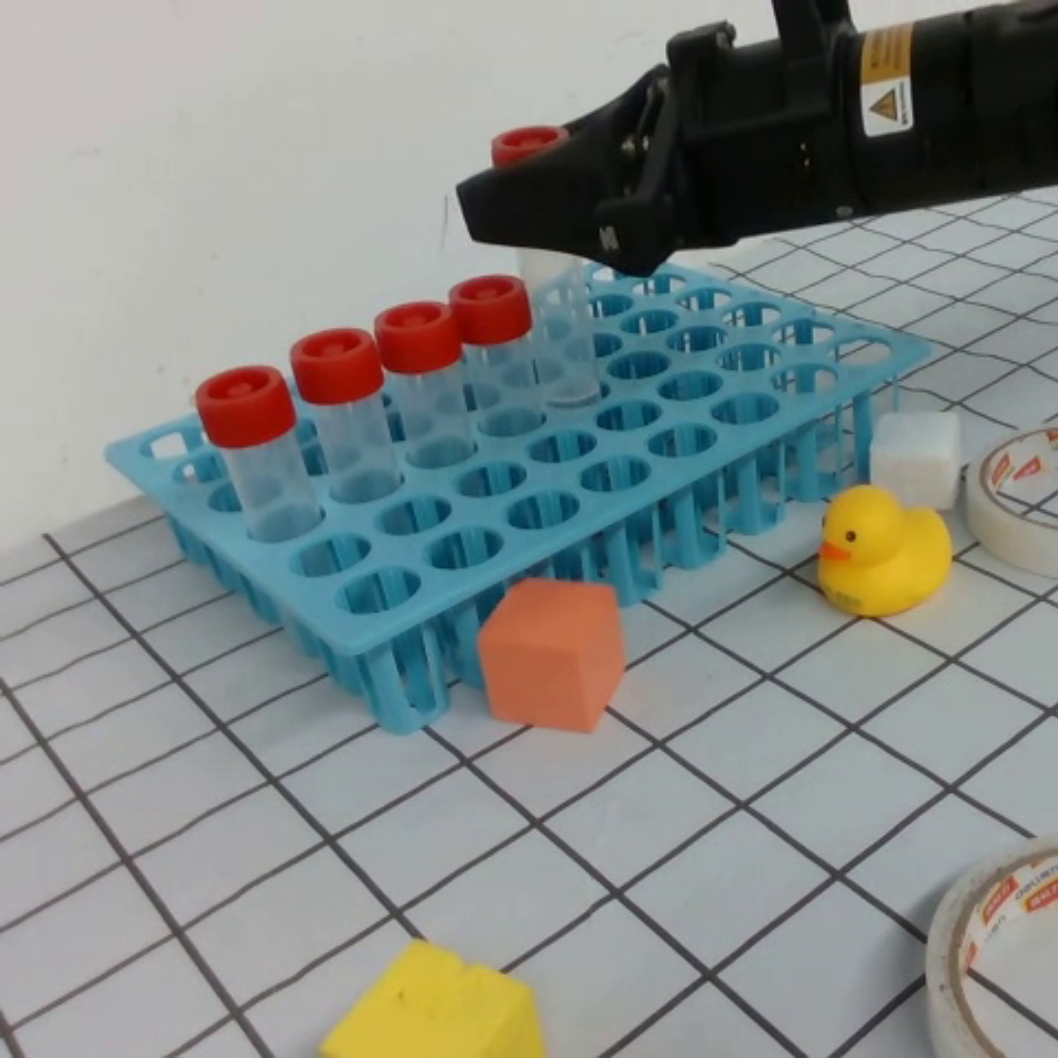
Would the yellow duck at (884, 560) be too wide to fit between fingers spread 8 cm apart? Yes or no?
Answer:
No
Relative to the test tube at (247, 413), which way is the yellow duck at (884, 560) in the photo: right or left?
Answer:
Right
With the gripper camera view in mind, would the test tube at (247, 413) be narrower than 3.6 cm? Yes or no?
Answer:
Yes
